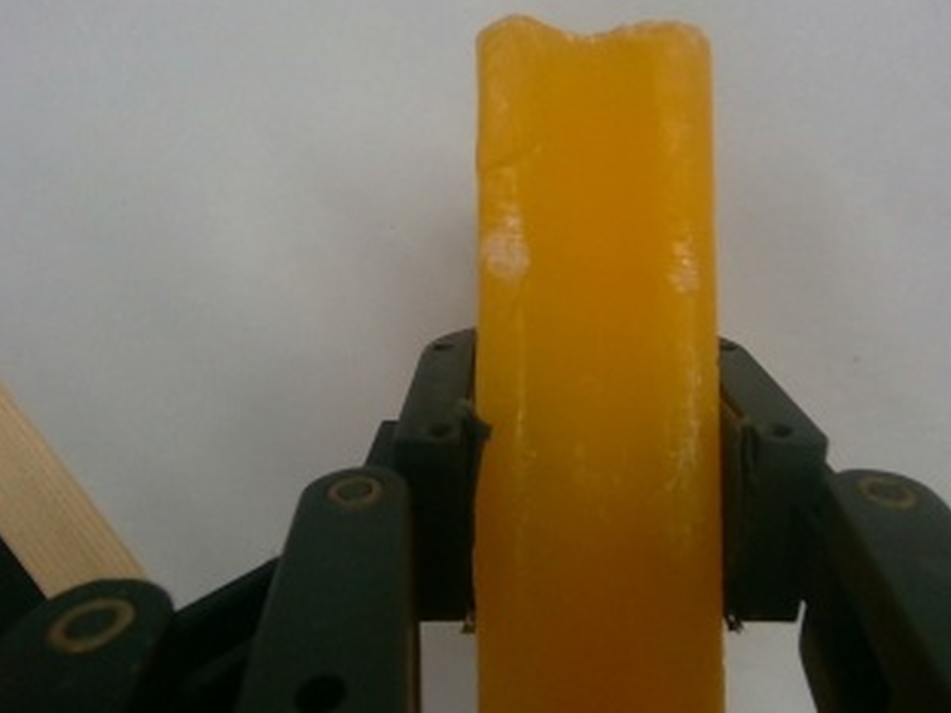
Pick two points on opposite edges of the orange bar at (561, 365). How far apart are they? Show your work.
Physical size ≈ 3.0 cm
Edges: (477, 365), (714, 365)
Apparent size = 714 - 477 = 237 px
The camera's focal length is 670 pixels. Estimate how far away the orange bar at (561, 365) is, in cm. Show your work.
Depth = focal length * physical size / apparent size = 670 * 3.0 / 237 = 8.5 cm
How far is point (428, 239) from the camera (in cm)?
15.9
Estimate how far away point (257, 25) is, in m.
0.16
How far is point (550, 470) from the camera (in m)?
0.08
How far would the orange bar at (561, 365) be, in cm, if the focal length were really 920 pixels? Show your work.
Depth = focal length * physical size / apparent size = 920 * 3.0 / 237 = 11.6 cm
